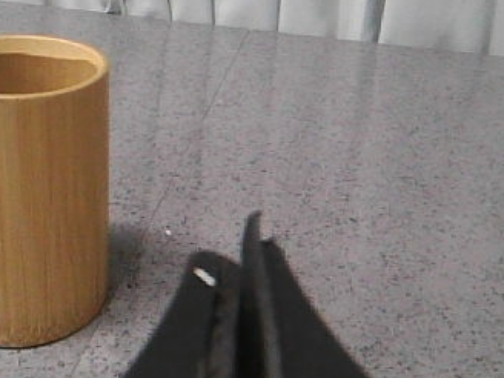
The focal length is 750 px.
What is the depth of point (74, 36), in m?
0.769
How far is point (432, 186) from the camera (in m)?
0.527
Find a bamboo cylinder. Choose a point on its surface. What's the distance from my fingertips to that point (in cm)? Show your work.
Where the fingertips would meet: pixel (241, 306), depth ~ 11.7 cm
Bamboo cylinder: pixel (17, 102), depth ~ 31.3 cm
Ahead = object depth - fingertip depth = 31.3 - 11.7 = 19.6 cm
Right of the fingertips ~ -8.8 cm
Down from the fingertips ~ -3.1 cm
Total distance = sqrt(ahead**2 + right**2 + down**2) = sqrt(19.6**2 + (-8.8)**2 + (-3.1)**2) = 21.7 cm
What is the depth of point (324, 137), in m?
0.589
